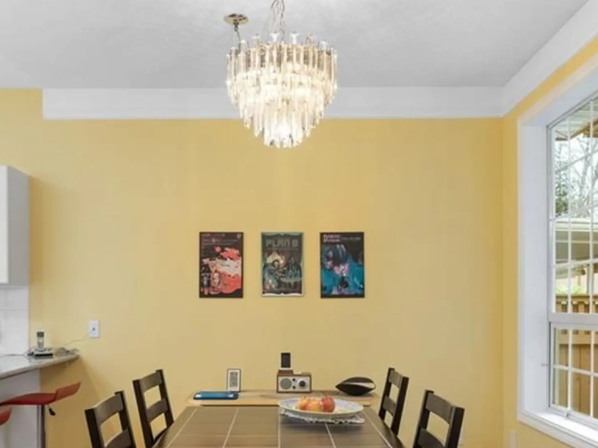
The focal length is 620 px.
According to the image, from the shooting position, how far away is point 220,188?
14.0 ft

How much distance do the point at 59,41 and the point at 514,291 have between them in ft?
10.2

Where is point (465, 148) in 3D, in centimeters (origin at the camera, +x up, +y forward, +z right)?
(47, 438, 112)

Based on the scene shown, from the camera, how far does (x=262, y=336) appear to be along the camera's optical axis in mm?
4131

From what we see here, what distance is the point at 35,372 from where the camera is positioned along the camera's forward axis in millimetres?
3929

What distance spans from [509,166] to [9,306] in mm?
3469

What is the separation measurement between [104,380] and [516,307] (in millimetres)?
2765

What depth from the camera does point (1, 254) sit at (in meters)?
3.82

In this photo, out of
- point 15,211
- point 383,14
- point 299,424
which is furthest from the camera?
point 15,211

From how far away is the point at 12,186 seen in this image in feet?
12.9

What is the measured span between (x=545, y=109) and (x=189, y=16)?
2056 mm

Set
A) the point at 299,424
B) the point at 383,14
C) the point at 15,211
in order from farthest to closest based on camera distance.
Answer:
the point at 15,211
the point at 383,14
the point at 299,424

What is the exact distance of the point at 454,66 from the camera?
4.00 meters

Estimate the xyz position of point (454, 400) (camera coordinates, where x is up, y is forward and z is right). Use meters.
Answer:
(-1.22, 4.11, 1.05)

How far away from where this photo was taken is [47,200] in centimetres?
421

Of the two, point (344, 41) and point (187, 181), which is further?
point (187, 181)

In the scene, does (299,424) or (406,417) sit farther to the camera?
(406,417)

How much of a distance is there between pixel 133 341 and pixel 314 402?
193cm

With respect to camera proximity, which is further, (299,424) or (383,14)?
(383,14)

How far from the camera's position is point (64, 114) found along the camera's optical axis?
4.30 meters

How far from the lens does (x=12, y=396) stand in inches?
142

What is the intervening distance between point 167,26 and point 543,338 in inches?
112

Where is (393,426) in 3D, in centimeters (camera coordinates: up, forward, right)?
(-89, 260, 41)
